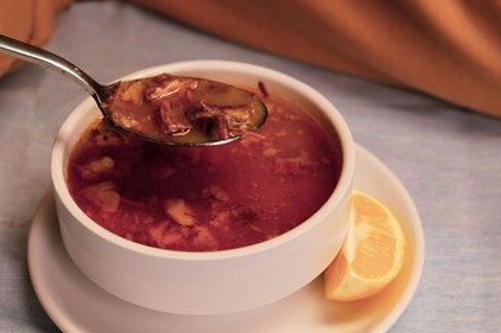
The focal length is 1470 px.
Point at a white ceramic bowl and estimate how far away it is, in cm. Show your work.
Position in the image: (208, 266)
Endpoints: (69, 252), (350, 186)
Span in the image = sqrt((350 - 69)**2 + (252 - 186)**2) = 289 px
Physical span ~ 11.1 cm
Depth = focal length * physical span / span in the image = 1470 * 11.1 / 289 = 56.5 cm
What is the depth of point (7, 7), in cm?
71.9
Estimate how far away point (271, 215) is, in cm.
58.1
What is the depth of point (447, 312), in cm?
61.1
